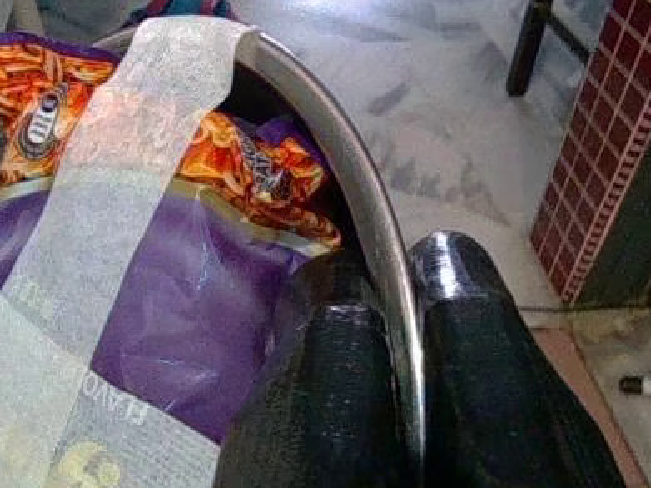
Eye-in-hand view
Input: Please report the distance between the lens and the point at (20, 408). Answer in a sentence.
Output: The range from the camera to the point at (20, 408) is 121 mm.
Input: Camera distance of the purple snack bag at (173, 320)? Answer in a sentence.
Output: The z-distance from the camera to the purple snack bag at (173, 320) is 106 mm.
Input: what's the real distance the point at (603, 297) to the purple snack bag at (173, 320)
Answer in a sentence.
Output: The straight-line distance between the point at (603, 297) and the purple snack bag at (173, 320) is 1027 mm.
